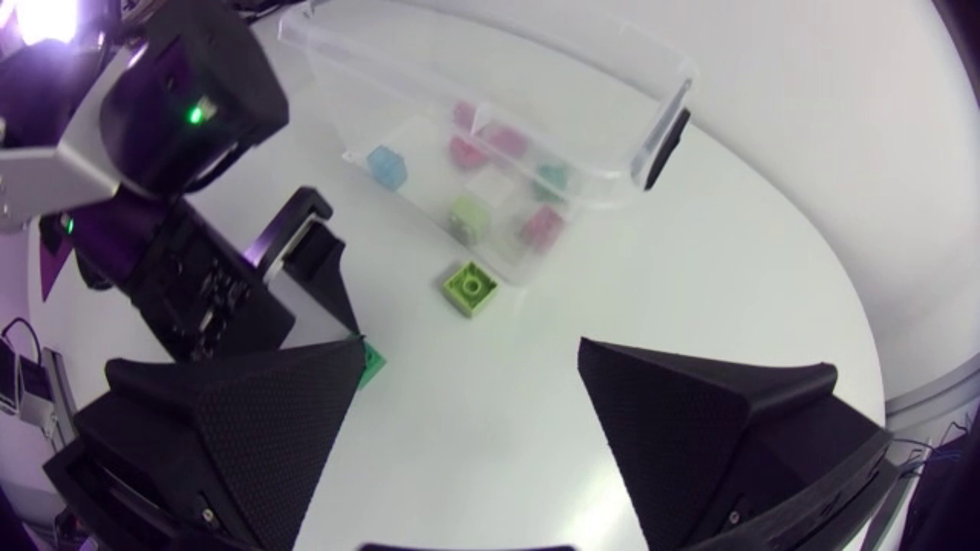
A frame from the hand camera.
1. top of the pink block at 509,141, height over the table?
Approximately 0.174 meters
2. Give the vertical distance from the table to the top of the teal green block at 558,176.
Approximately 0.172 meters
